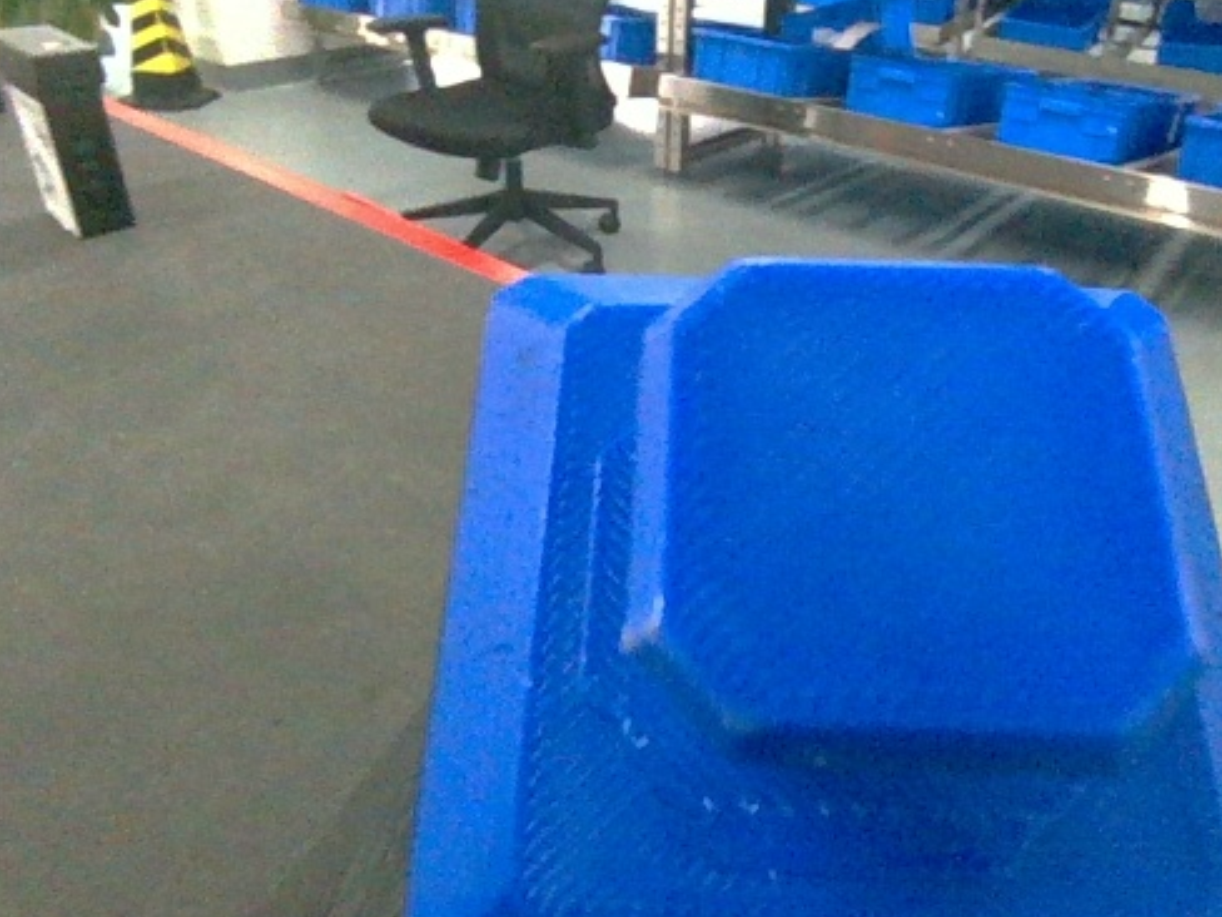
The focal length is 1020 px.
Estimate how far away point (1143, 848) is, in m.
0.06
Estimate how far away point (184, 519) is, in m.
0.46
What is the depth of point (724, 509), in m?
0.06
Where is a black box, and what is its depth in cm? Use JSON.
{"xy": [68, 126], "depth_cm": 72.6}
